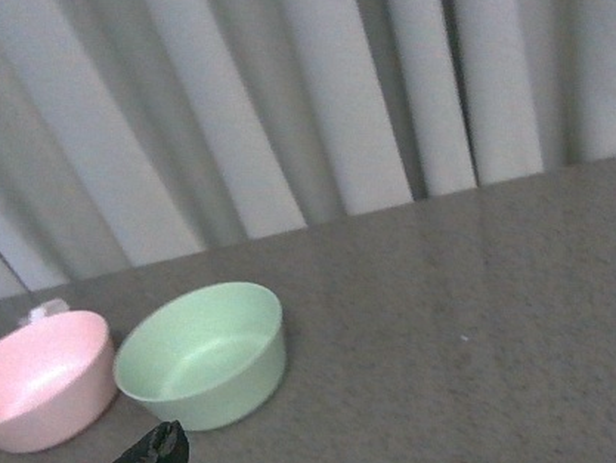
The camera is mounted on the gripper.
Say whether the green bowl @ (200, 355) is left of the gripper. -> Yep
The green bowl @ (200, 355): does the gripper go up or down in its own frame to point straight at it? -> For pointing at the green bowl @ (200, 355), the required vertical shift in the gripper's frame is down.
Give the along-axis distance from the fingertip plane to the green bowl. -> Counting only the direction the gripper points, the green bowl is ahead of the jaw tips by 307 mm.
